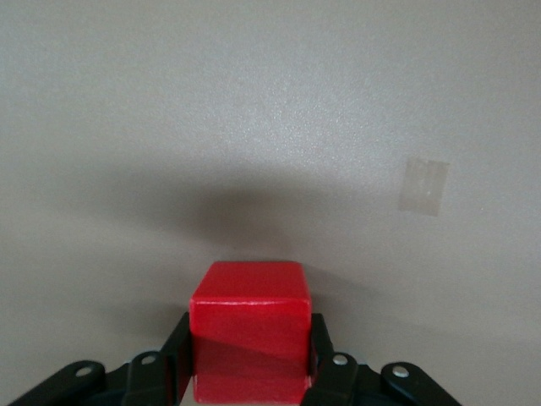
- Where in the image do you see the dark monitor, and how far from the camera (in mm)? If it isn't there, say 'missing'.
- missing
- Which is the more distant of point (183, 384) and point (348, 393)?
- Point (183, 384) is further away.
- Is a red block in the frame?
- Yes
- What is the direct line distance between point (199, 335) and point (199, 72)? A rough figure will do.
- 126 mm
